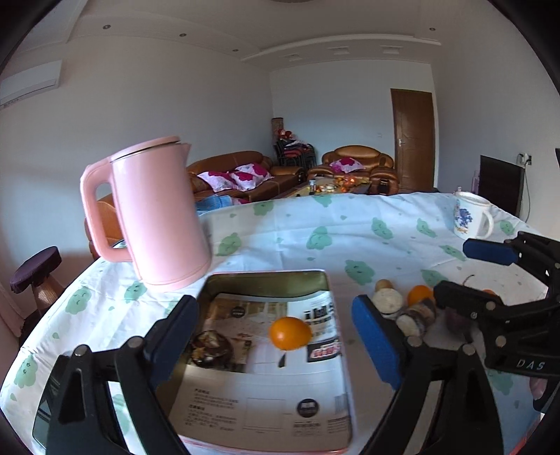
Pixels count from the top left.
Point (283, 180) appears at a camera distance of 307.9 centimetres.
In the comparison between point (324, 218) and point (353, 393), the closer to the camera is point (353, 393).
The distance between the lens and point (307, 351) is 19.5 centimetres.
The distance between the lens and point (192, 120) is 258.0 centimetres.
